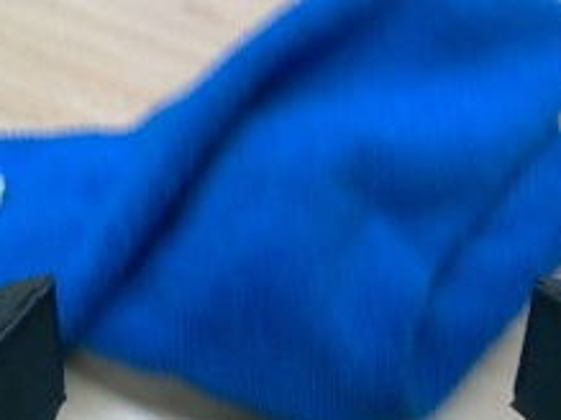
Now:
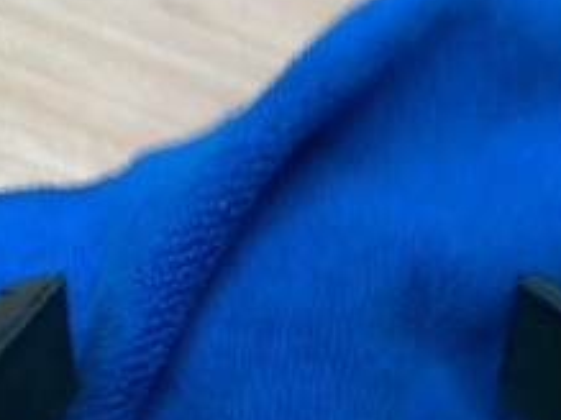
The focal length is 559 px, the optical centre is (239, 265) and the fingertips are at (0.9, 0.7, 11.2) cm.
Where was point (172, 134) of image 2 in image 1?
[175, 87]
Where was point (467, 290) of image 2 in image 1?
[391, 182]
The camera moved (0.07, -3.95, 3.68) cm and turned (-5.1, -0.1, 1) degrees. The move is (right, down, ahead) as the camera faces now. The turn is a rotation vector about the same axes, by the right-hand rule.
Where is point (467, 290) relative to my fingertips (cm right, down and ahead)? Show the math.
In image 1: (391, 182)
Lens distortion: small
With the camera's turn undone = (391, 182) rotated by (5.1, 0.1, -1) degrees = (393, 128)
Shift in y = 128 − 290 = -162 px
Pixels from centre = 128 − 265 = -137 px
Depth = (focal length × move down − pixels from centre × move ahead) ÷ shift = (559 × (-3.95) − (-137) × 3.68) ÷ (-162) = (-2208.05 − (-504.16)) ÷ (-162) = -1703.89 ÷ (-162) = 10.5 cm
Right of the camera = (x − centre x) × depth ÷ focal length = (467 − 239) × 10.5 ÷ 559 = 4.3 cm
Down from the camera = (y − centre y) × depth ÷ focal length = (290 − 265) × 10.5 ÷ 559 = 0.5 cm
Offset = (right, down, depth) − fingertips = (4.3, 0.5, 10.5) − (0.9, 0.7, 11.2) = (3.4, -0.2, -0.7) cm
Is that point where the fingertips would close? maybe
